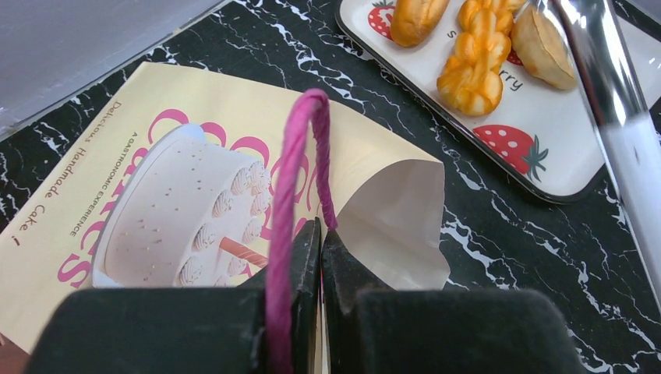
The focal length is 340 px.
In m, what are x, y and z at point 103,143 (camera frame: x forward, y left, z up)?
(0.322, 0.213, 0.045)

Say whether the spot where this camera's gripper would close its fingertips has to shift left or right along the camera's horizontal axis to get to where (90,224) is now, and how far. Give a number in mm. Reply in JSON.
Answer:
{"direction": "left", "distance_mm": 204}

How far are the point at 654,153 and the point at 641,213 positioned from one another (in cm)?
3.3

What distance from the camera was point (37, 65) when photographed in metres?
0.357

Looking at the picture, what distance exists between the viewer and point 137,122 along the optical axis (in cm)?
31.3

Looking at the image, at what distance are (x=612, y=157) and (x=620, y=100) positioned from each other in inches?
1.19

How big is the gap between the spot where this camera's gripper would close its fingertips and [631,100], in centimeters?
17.1

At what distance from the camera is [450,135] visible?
14.66 inches

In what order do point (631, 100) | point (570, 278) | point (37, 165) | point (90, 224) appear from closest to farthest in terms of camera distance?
point (631, 100), point (90, 224), point (570, 278), point (37, 165)

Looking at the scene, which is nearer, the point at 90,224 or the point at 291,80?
the point at 90,224

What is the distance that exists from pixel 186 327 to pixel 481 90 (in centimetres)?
39.1

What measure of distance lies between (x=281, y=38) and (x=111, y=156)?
233 millimetres

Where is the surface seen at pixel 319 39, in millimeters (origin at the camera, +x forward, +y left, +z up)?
(409, 5, 184)

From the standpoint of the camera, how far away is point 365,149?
14.0 cm

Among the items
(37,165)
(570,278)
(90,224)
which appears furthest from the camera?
(37,165)

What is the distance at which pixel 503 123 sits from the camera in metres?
0.374

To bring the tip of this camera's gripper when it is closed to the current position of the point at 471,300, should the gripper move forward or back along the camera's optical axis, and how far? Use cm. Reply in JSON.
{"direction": "back", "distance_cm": 11.6}

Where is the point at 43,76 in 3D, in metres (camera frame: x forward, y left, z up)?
(0.369, 0.312, 0.126)

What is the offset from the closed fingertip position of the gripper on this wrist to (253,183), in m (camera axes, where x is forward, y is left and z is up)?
(0.042, 0.038, 0.023)

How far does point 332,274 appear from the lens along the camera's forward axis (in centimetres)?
8.8

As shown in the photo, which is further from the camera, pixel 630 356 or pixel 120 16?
pixel 120 16

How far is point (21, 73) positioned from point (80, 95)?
0.174 feet

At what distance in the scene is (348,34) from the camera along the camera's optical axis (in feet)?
1.287

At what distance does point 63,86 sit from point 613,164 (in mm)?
510

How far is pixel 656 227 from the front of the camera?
0.177m

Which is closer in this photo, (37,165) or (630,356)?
(630,356)

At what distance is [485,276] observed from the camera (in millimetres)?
327
